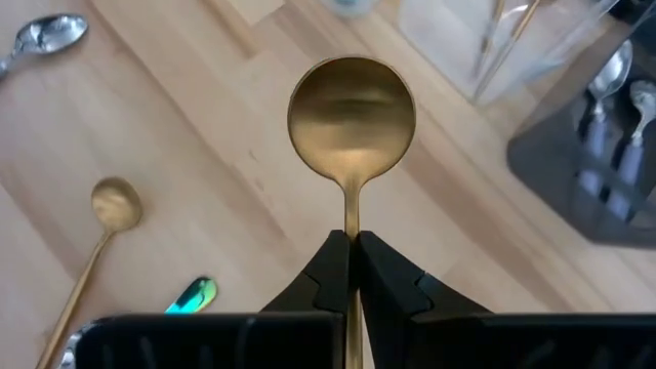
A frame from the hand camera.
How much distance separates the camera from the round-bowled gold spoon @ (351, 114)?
10.4 cm
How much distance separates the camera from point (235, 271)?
25.1 cm
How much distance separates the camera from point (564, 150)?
22.5 cm
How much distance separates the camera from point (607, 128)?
29.9 cm
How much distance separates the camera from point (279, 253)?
25.6 cm
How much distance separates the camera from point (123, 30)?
28.3 cm
